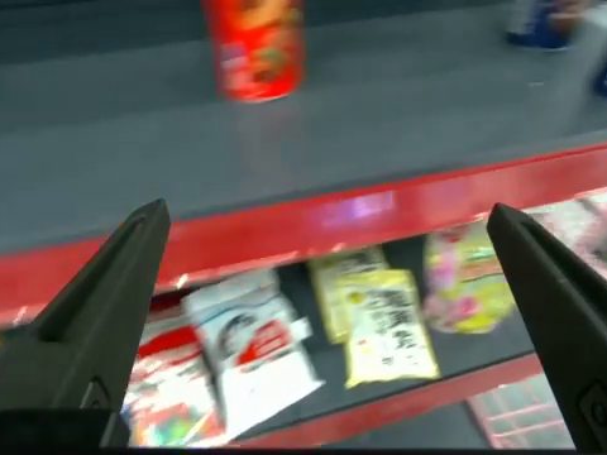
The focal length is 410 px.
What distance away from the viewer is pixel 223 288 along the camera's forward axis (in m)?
0.65

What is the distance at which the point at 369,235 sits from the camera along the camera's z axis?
29.1cm

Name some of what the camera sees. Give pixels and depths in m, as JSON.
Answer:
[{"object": "packets", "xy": [385, 322], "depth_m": 0.647}]

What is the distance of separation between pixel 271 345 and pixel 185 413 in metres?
0.15

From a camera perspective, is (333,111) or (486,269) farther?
(486,269)

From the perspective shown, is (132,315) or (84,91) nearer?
(132,315)

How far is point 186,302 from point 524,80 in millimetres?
527

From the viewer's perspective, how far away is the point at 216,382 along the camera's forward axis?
588 mm

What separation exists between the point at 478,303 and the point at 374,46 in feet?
1.32

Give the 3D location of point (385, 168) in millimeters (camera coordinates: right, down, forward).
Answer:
(56, -40, 287)

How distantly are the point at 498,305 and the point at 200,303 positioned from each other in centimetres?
45.5

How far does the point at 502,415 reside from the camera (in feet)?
3.21

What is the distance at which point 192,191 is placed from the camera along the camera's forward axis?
277mm

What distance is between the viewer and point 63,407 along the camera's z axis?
6.7cm

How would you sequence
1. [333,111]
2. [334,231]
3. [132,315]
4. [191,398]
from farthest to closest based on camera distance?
[191,398] → [333,111] → [334,231] → [132,315]

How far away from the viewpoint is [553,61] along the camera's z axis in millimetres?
405

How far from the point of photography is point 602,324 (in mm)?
82

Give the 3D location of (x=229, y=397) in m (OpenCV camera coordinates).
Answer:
(-0.103, 0.238, 0.572)
